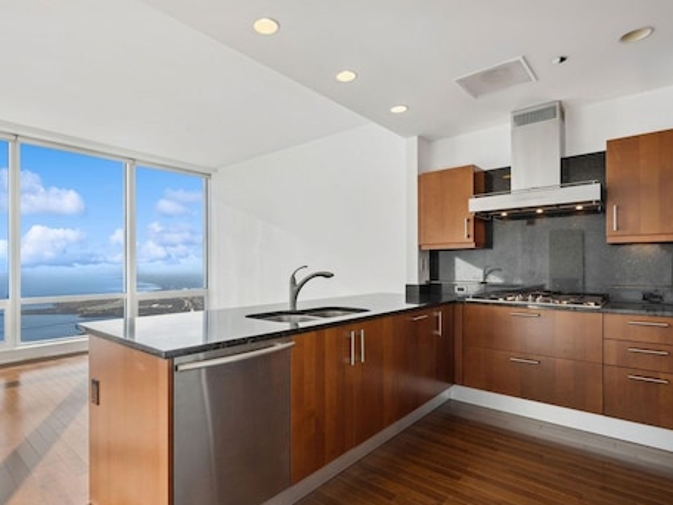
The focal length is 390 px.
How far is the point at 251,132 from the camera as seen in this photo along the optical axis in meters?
4.76

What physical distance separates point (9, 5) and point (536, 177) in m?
3.91

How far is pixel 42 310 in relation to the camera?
14.8ft

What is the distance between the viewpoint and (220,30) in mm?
2089

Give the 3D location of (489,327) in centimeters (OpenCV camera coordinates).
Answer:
(119, 60, 326)

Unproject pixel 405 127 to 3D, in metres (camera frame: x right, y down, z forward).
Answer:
(0.62, -1.18, 3.84)

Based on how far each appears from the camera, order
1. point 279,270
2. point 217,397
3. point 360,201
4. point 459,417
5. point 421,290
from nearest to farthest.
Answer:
point 217,397, point 459,417, point 421,290, point 360,201, point 279,270

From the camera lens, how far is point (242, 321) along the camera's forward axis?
1.99 m

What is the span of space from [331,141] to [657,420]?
3.98 meters

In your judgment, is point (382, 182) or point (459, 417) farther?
point (382, 182)

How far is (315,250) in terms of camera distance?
16.9 ft

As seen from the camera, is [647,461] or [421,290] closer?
[647,461]

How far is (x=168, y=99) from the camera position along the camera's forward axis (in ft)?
12.1

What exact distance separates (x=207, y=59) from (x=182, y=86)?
1.90 ft

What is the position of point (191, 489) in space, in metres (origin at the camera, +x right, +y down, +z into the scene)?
(-0.53, 0.86, 1.35)

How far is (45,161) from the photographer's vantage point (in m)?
4.62

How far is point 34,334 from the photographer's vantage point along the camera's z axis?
176 inches

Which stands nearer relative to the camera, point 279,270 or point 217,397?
point 217,397

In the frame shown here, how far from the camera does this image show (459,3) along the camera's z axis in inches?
79.9

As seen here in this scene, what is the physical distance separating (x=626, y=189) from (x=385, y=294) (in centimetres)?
193

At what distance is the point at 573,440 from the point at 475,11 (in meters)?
2.74

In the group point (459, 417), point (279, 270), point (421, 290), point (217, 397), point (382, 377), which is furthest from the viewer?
point (279, 270)

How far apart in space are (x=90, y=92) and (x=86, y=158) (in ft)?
6.63
